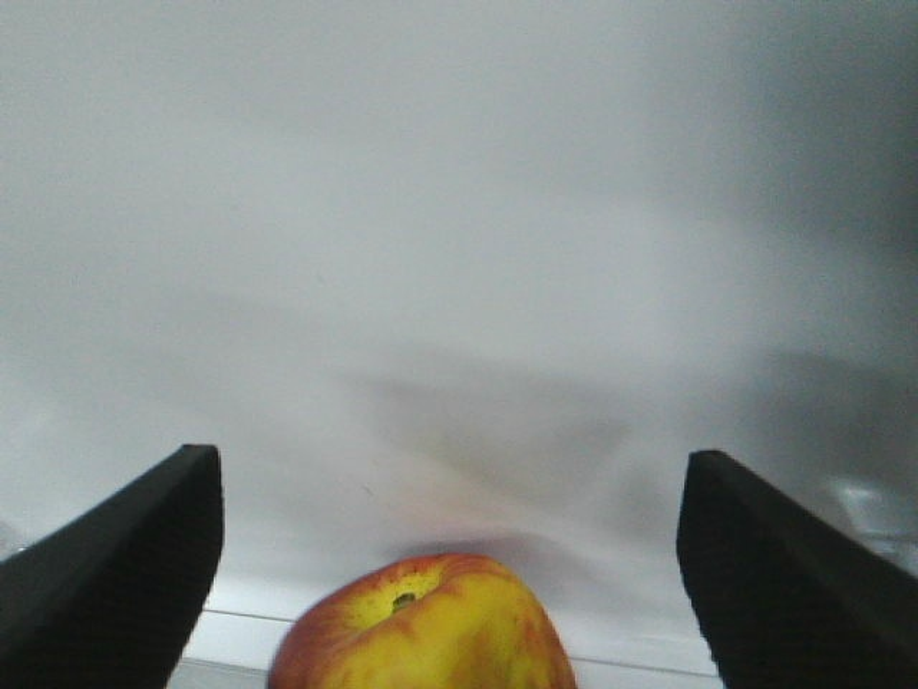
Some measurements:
fingertips to the apple: 5.9 cm.
